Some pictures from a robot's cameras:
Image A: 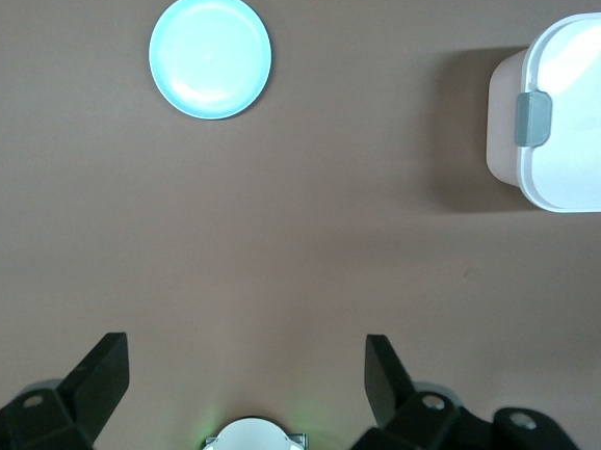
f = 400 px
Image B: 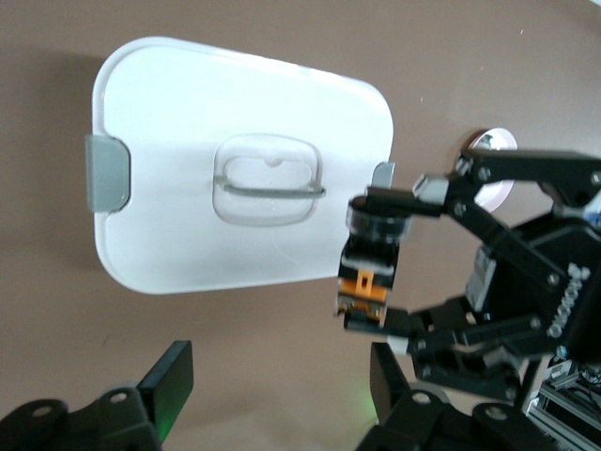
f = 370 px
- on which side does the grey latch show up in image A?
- right
